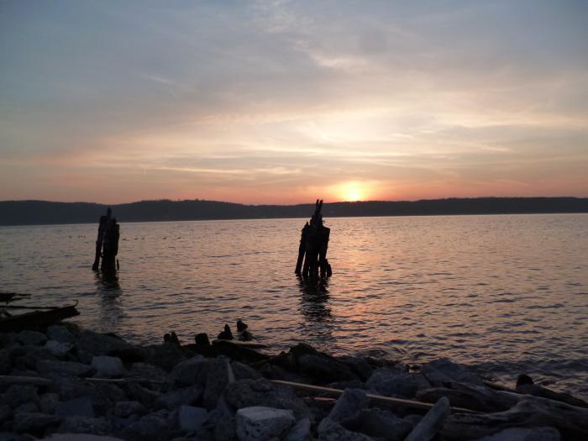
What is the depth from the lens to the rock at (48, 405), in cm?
587.5
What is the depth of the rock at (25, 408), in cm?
566.2
